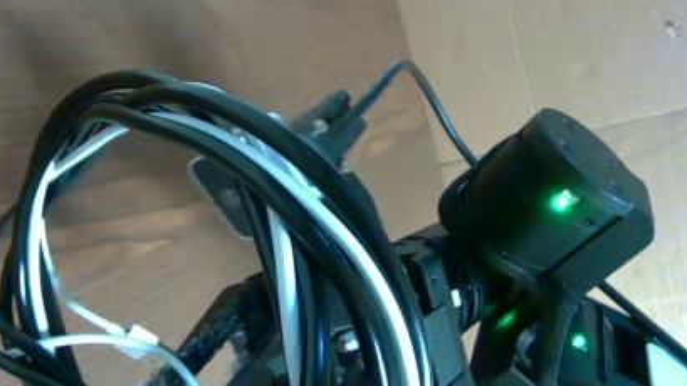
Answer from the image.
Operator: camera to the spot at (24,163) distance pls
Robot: Somewhere near 11.7 inches.
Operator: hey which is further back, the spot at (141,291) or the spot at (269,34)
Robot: The spot at (269,34) sits farther back.
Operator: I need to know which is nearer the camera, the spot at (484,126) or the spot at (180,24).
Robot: The closer one is the spot at (180,24).
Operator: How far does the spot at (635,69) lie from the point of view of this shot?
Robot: Somewhere near 32.1 inches.
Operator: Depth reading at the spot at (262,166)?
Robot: I'd say 3.8 inches.
